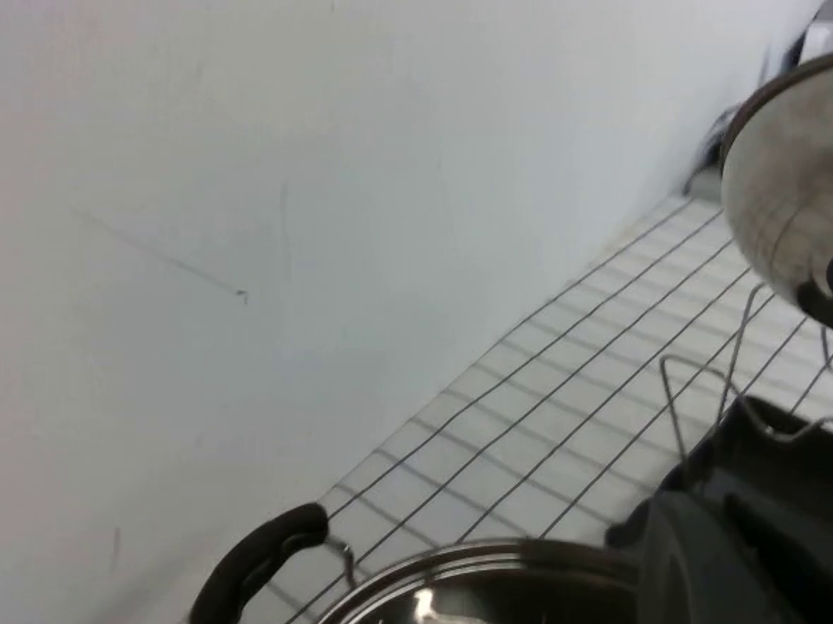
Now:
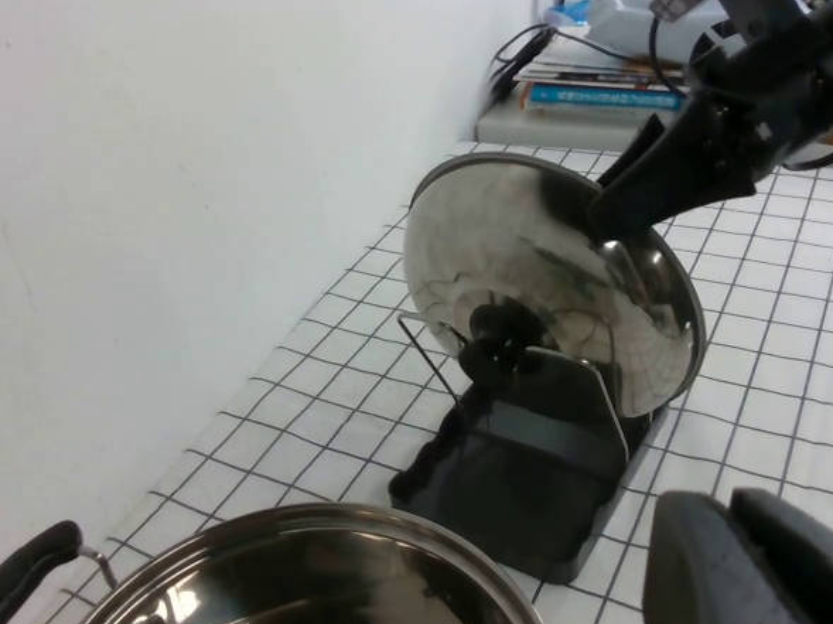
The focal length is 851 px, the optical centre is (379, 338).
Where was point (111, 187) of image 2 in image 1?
[385, 167]
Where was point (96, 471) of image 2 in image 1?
[301, 456]
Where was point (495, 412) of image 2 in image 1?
[719, 480]
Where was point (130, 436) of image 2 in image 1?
[337, 427]
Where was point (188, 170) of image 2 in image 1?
[451, 164]
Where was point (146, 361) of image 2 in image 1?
[367, 353]
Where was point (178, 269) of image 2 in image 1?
[416, 265]
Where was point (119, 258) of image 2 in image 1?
[373, 241]
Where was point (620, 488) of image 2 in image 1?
out of view
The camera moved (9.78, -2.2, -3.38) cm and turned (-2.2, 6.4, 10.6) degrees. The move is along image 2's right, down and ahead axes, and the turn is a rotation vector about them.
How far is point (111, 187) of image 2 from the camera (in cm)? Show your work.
Same point in image 1: (385, 167)
Lens distortion: small
With the camera's turn undone = (385, 167) rotated by (2.2, -6.4, -10.6) degrees = (255, 142)
Parallax in x = 255 - 111 = 144 px
Pixels from centre = 255 - 379 = -124 px
Depth = (focal length * move right - pixels from centre * move ahead) / parallax = (851 * 9.78 - (-124) * (-3.38)) / 144 = (8322.78 - 419.12) / 144 = 7903.66 / 144 = 54.9 cm
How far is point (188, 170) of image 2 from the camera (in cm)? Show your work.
Same point in image 1: (451, 164)
Lens distortion: small
With the camera's turn undone = (451, 164) rotated by (2.2, -6.4, -10.6) degrees = (320, 128)
Parallax in x = 320 - 188 = 132 px
Pixels from centre = 320 - 379 = -59 px
Depth = (focal length * move right - pixels from centre * move ahead) / parallax = (851 * 9.78 - (-59) * (-3.38)) / 132 = (8322.78 - 199.42) / 132 = 8123.36 / 132 = 61.5 cm
